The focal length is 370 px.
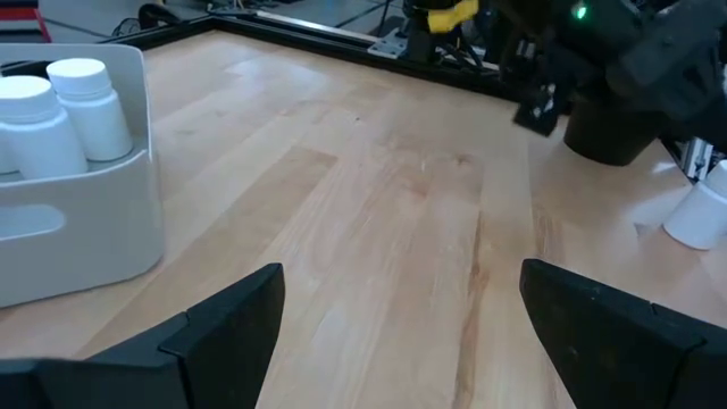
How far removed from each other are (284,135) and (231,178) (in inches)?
3.62

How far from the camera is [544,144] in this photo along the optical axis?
0.454m

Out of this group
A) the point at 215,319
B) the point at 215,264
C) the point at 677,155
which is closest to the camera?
the point at 215,319

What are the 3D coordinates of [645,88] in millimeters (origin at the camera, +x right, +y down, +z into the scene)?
(164, -71, 214)

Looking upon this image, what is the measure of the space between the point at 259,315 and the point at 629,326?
77 millimetres

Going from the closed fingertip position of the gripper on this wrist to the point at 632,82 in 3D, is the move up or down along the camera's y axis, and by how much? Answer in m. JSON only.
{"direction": "up", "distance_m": 0.094}

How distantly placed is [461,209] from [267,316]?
0.260 metres

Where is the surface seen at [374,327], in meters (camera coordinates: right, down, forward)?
(0.005, 0.071, 0.221)

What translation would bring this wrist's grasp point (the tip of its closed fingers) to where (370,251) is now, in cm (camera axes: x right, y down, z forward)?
(-0.7, 1.2, 16.1)

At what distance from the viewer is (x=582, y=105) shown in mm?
430

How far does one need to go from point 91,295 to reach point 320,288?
0.438ft

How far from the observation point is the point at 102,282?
0.214 m

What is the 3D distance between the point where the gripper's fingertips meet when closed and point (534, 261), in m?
0.038

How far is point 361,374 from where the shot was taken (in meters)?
0.198

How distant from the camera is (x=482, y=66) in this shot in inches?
23.04

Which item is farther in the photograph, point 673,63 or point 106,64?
point 106,64

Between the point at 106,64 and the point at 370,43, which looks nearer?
the point at 106,64

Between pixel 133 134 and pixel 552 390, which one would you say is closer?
pixel 552 390

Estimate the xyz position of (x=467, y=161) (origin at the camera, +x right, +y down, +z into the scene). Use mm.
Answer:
(108, -51, 394)

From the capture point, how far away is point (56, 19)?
305.9 cm

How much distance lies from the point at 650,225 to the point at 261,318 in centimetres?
39.2

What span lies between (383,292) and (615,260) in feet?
0.661

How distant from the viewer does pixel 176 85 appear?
451 millimetres

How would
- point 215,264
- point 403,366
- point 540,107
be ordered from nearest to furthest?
point 403,366 → point 215,264 → point 540,107

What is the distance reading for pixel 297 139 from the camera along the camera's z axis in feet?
1.260

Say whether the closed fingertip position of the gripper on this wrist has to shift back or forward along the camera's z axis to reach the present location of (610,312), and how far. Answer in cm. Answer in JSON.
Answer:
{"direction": "back", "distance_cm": 3.7}

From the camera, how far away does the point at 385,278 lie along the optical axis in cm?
25.3
